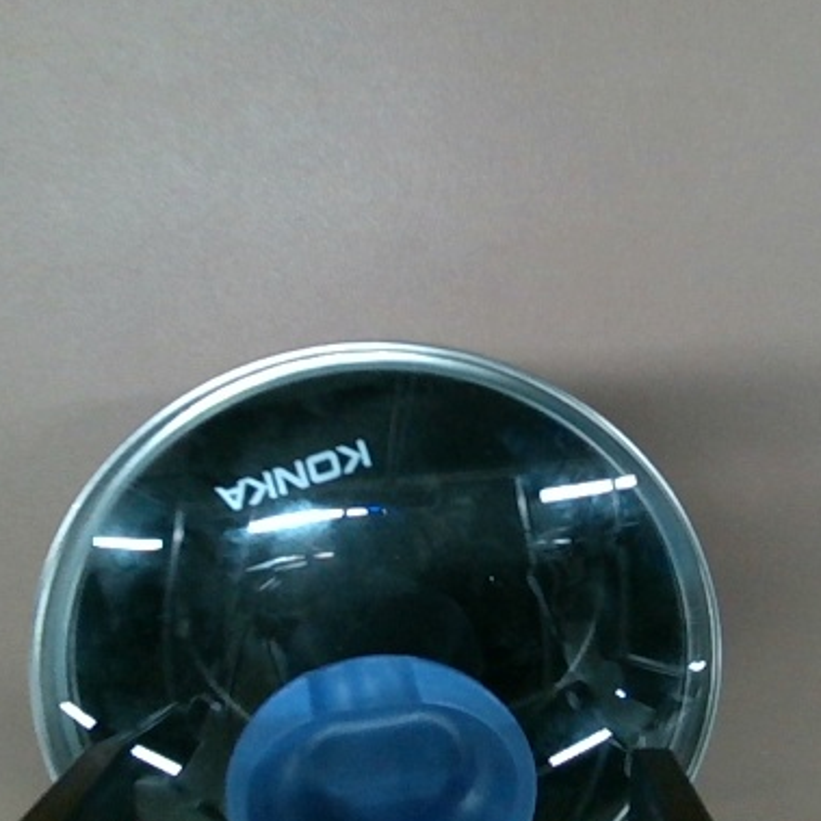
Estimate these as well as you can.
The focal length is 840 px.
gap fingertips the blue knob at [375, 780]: 6 millimetres.
